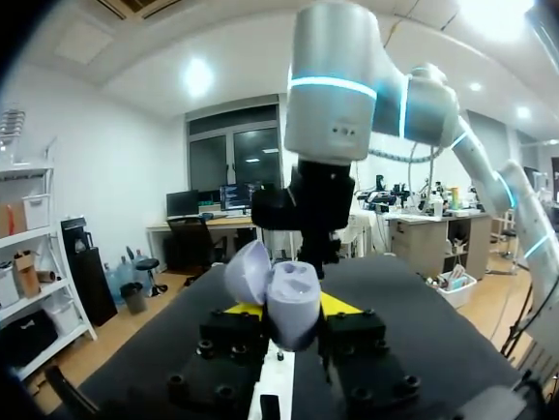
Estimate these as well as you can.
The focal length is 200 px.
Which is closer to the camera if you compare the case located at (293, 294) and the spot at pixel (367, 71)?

The case located at (293, 294) is nearer.

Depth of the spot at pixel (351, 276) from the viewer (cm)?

It's roughly 53.9cm from the lens.

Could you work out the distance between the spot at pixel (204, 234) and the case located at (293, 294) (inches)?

Straight line: 74.4in.

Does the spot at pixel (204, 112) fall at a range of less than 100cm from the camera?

nope

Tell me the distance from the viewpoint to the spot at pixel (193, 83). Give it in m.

Around 2.069m.

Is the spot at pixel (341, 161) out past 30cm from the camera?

nope

